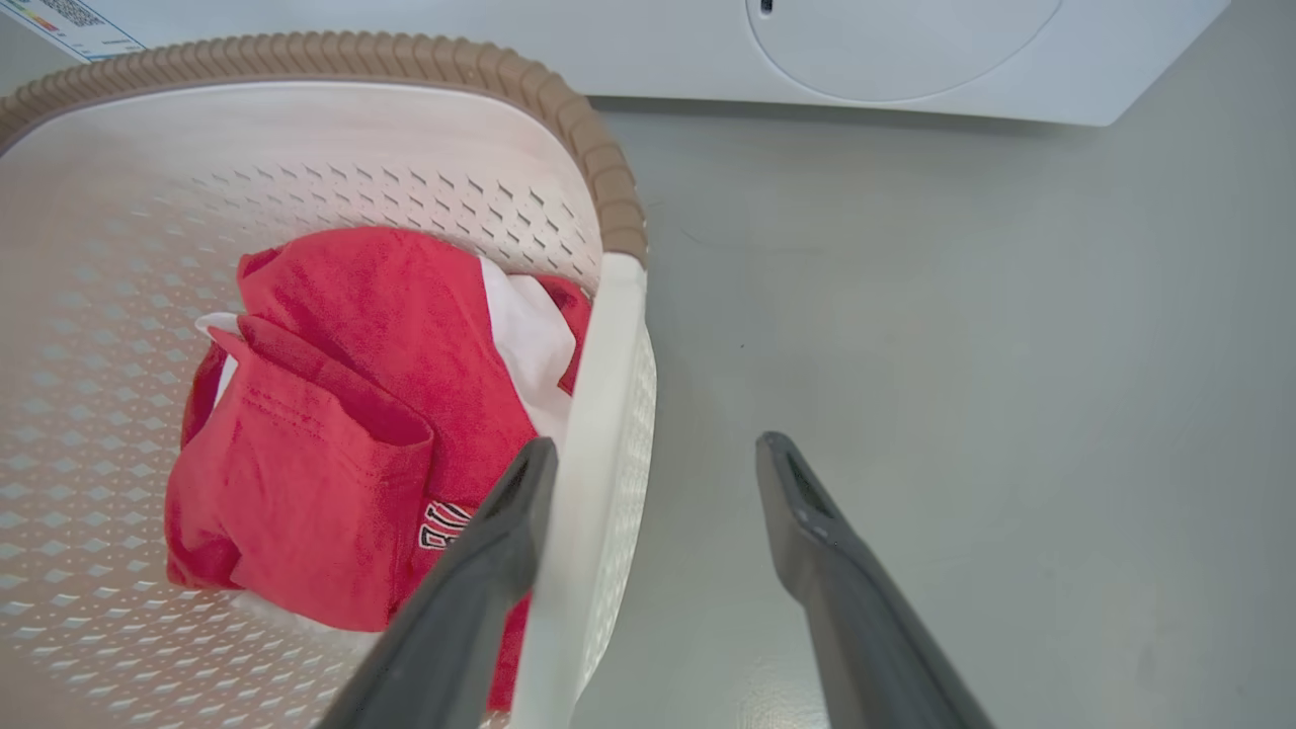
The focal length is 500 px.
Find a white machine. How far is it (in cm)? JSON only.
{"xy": [1024, 59], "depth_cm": 19.0}
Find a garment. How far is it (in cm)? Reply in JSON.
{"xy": [348, 452], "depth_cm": 18.0}
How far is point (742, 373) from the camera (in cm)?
25.2
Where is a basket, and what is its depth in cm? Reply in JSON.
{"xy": [199, 150], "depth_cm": 18.4}
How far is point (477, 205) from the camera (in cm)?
18.3
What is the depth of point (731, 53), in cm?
21.1
